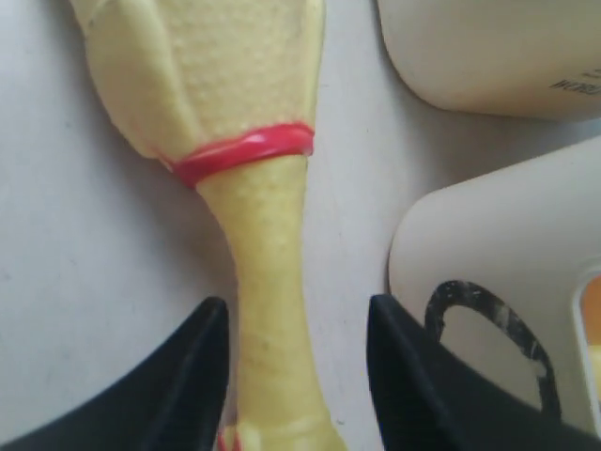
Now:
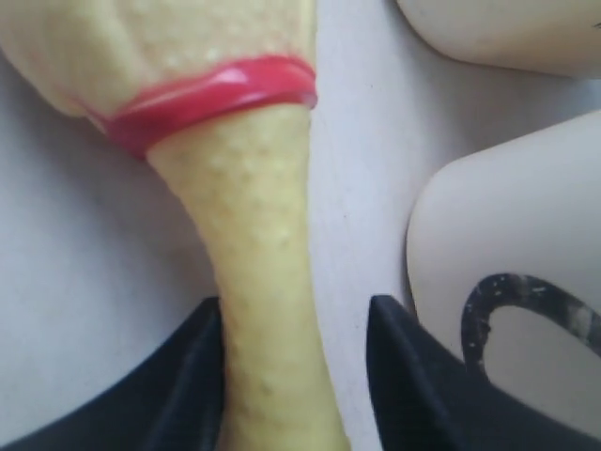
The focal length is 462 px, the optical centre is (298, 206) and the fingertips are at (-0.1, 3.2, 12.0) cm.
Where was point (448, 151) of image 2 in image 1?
[430, 183]
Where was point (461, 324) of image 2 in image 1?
[425, 321]
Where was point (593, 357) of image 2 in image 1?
[510, 343]
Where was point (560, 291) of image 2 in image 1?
[489, 294]
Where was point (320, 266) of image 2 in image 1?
[318, 272]
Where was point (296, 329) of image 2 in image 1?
[287, 308]
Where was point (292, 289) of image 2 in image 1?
[286, 280]
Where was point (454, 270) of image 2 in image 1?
[421, 277]
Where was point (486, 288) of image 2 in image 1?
[442, 292]
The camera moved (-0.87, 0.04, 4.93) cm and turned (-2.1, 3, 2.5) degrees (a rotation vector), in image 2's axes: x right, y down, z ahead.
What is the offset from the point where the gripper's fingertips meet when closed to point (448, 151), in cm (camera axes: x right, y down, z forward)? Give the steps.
Same point in image 1: (430, 183)
Lens distortion: small
Corrected for the turn = (430, 183) rotated by (2.1, -3, -2.5) degrees = (403, 161)
Shift in x = 403 - 448 = -45 px
Pixels from centre = 403 - 298 = 105 px
Depth = (focal length * move right - pixels from centre * move ahead) / shift = (462 * (-0.87) - 105 * 4.93) / (-45) = (-401.94 - 517.65) / (-45) = -919.59 / (-45) = 20.4 cm
Right of the camera = (x - centre x) * depth / focal length = (448 - 298) * 20.4 / 462 = 6.6 cm
Down from the camera = (y - centre y) * depth / focal length = (151 - 206) * 20.4 / 462 = -2.4 cm
From the fingertips = (right, down, depth) - fingertips = (6.6, -2.4, 20.4) - (-0.1, 3.2, 12.0) = (6.7, -5.6, 8.4) cm
Is that point where the fingertips would close? no
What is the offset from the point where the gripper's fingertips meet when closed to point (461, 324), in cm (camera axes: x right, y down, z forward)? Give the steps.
Same point in image 1: (425, 321)
Lens distortion: small
Corrected for the turn = (425, 321) rotated by (2.1, -3, -2.5) degrees = (403, 297)
Shift in x = 403 - 461 = -58 px
Pixels from centre = 403 - 298 = 105 px
Depth = (focal length * move right - pixels from centre * move ahead) / shift = (462 * (-0.87) - 105 * 4.93) / (-58) = (-401.94 - 517.65) / (-58) = -919.59 / (-58) = 15.9 cm
Right of the camera = (x - centre x) * depth / focal length = (461 - 298) * 15.9 / 462 = 5.6 cm
Down from the camera = (y - centre y) * depth / focal length = (324 - 206) * 15.9 / 462 = 4.1 cm
From the fingertips = (right, down, depth) - fingertips = (5.6, 4.1, 15.9) - (-0.1, 3.2, 12.0) = (5.7, 0.9, 3.9) cm
Is that point where the fingertips would close? no
